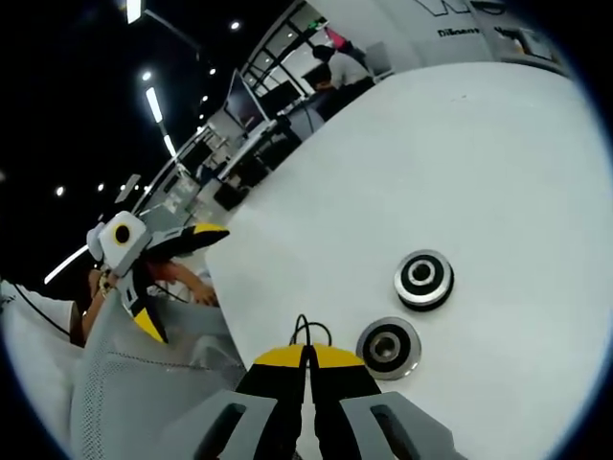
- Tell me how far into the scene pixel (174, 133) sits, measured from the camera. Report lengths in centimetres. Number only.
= 353.9
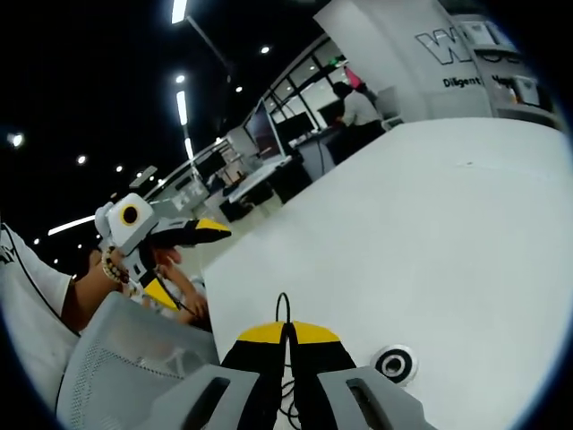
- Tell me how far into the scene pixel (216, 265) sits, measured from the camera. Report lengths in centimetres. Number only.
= 49.4
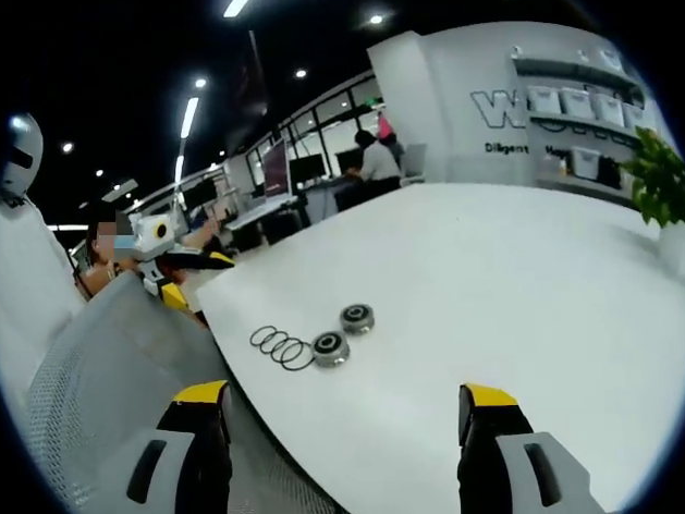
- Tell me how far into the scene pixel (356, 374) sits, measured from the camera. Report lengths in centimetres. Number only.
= 20.8
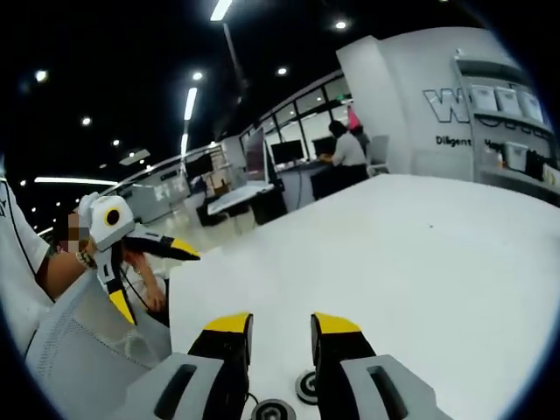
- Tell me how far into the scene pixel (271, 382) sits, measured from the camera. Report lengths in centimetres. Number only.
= 15.4
